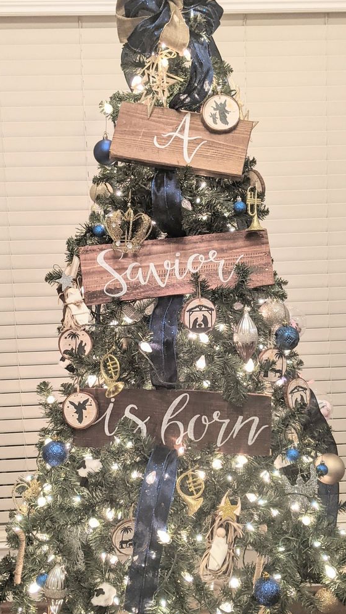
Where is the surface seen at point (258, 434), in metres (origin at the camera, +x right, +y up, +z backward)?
(0.23, -0.35, -1.48)

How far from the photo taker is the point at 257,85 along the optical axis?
2.37m

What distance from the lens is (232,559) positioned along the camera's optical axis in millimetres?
1466

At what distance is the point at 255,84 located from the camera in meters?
2.37

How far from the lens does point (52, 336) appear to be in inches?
95.8

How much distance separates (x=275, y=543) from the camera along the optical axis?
152 centimetres

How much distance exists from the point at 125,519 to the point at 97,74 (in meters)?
1.77

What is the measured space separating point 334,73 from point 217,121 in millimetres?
1144

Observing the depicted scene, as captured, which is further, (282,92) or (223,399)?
(282,92)

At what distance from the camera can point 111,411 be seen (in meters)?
1.52

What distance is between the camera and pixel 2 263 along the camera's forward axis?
241 cm

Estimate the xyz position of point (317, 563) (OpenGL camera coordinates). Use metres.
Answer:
(0.41, -0.72, -1.51)

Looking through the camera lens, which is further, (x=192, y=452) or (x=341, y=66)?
(x=341, y=66)

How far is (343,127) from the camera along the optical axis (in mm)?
2398

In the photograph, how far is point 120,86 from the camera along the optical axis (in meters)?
2.37

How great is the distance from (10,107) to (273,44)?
3.70 ft

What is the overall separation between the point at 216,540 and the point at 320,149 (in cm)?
170

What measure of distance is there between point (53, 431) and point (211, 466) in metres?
0.47

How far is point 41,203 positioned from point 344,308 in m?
1.41

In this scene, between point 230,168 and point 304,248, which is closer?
point 230,168

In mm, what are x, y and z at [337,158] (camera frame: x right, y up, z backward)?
(714, 642, -2412)
